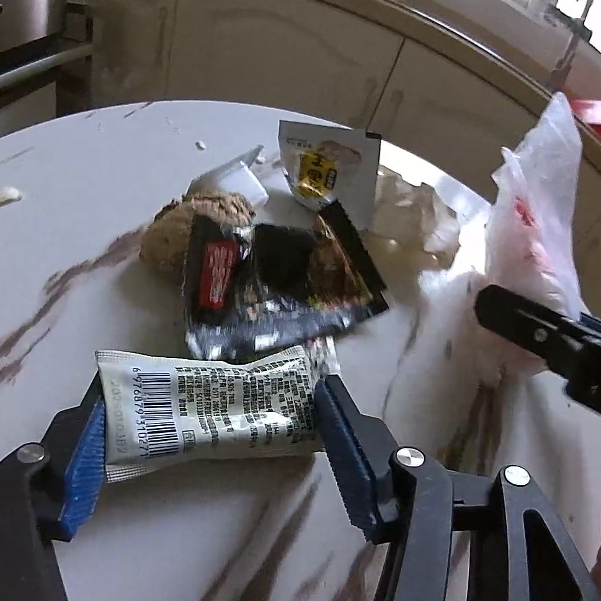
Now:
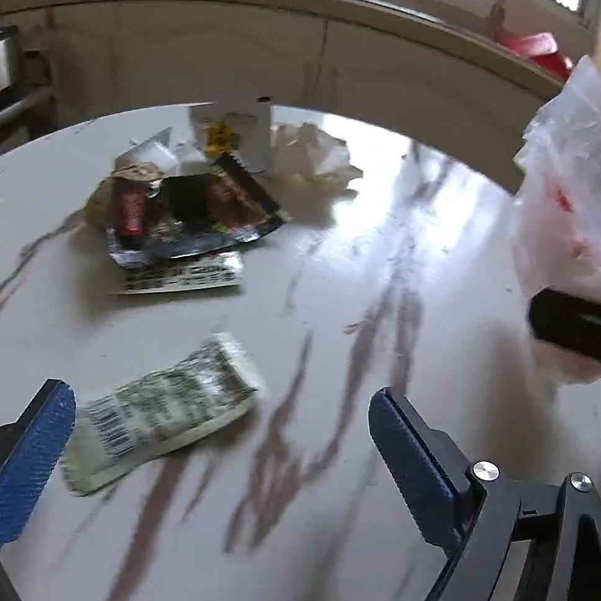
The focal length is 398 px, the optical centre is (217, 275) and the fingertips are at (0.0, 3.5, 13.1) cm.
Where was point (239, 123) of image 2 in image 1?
[340, 157]
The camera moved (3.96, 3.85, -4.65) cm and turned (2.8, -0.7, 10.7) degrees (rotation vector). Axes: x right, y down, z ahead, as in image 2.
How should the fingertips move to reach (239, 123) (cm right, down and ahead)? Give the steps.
Match in image 1: (340, 157)
Lens distortion: small
With the camera's turn undone = (340, 157) rotated by (-2.8, 0.7, -10.7) degrees = (321, 157)
Disparity in x = 321 − 239 = 82 px
Pixels from centre = 321 − 217 = 104 px
Depth = (focal length × move right − pixels from centre × move ahead) / disparity = (398 × 3.96 − 104 × (-4.65)) / 82 = (1576.08 − (-483.6)) / 82 = 2059.68 / 82 = 25.1 cm
Right of the camera ≈ 1.5 cm
Down from the camera ≈ -10.2 cm
Offset = (right, down, depth) − fingertips = (1.5, -10.2, 25.1) − (0.0, 3.5, 13.1) = (1.5, -13.7, 12.0) cm
Between the fingers? no
